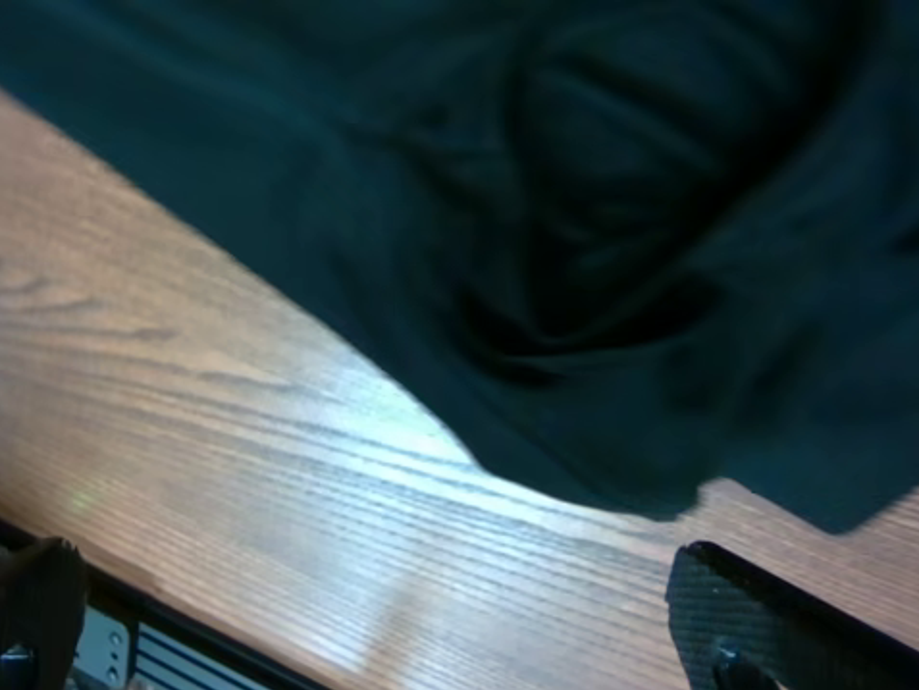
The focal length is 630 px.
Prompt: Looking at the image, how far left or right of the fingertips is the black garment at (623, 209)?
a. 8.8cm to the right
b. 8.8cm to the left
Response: a.

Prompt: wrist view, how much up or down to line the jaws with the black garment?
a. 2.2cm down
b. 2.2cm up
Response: b.

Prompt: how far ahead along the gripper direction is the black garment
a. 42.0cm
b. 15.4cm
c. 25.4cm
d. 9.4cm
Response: b.

